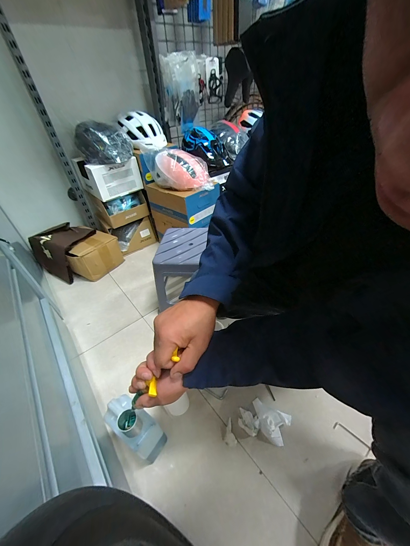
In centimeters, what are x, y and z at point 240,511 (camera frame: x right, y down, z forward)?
(7.7, 52.1, 47.4)

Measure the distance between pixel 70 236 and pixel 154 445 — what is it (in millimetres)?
985

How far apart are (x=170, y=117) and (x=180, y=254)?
81.5cm

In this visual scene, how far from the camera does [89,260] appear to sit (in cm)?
104.0

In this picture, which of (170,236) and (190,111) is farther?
(190,111)

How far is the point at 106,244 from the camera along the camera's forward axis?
1.096 metres

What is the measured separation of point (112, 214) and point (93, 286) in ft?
1.264

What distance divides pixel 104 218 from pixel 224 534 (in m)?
1.266

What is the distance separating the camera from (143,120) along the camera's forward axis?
3.498 feet

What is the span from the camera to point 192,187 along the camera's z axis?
0.998 meters

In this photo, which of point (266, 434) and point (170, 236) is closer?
point (266, 434)

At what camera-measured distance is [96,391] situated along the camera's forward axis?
68.9 centimetres

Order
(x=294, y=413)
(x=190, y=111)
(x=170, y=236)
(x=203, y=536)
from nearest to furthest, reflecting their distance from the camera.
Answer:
(x=203, y=536), (x=294, y=413), (x=170, y=236), (x=190, y=111)

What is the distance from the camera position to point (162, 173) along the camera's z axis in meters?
0.977

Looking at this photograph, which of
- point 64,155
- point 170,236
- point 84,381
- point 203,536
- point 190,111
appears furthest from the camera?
point 190,111

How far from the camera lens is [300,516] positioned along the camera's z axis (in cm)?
47.2

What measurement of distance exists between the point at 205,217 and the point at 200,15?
0.865 meters

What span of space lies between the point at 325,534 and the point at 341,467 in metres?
0.130

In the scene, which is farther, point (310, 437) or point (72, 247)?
point (72, 247)

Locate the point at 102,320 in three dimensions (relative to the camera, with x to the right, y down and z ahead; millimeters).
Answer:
(-428, 198, 908)

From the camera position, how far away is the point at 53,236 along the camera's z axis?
3.418ft

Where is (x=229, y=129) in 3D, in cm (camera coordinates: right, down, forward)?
(13.7, -79.6, 121.1)

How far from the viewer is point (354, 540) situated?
1.330 feet
